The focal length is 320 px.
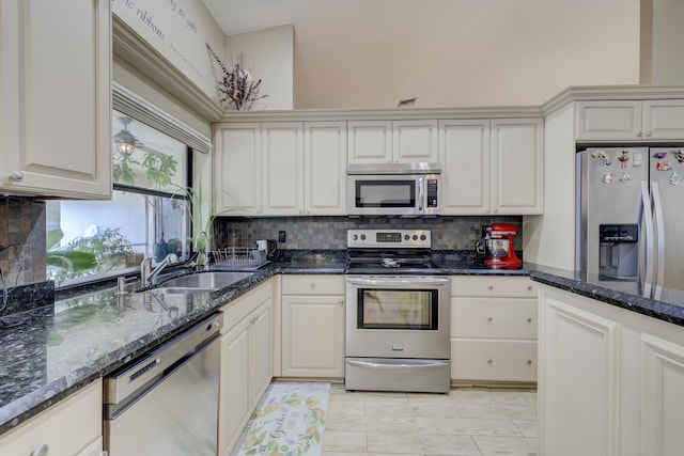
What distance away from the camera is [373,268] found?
2.47m

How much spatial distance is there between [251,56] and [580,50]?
3150 millimetres

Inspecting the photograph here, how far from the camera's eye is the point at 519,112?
8.53 ft

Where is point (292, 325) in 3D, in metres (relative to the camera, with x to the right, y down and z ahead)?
(-0.38, 0.74, 2.43)

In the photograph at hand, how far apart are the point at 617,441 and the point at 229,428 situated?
1.57 m

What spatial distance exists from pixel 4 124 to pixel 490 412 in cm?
270

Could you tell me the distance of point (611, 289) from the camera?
104 cm

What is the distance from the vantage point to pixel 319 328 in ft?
7.97

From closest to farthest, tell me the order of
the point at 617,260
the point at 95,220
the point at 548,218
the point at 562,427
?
1. the point at 562,427
2. the point at 95,220
3. the point at 617,260
4. the point at 548,218

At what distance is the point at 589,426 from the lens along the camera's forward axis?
3.72 feet

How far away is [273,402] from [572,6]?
393 cm

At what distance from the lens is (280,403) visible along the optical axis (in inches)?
86.4

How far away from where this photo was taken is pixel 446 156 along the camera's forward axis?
266 centimetres

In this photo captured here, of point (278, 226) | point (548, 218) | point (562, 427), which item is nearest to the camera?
point (562, 427)

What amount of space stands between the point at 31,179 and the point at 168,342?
61 centimetres

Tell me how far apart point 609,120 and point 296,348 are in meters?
2.78

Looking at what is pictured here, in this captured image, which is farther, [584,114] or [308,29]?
[308,29]

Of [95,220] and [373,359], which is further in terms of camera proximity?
[373,359]

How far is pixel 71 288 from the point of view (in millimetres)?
1462

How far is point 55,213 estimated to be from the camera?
57.1 inches

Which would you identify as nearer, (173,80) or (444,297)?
(173,80)

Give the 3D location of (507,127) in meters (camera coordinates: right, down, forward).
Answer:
(1.36, -0.83, 2.62)

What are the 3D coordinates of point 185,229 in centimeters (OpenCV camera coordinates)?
(-127, 1, 258)
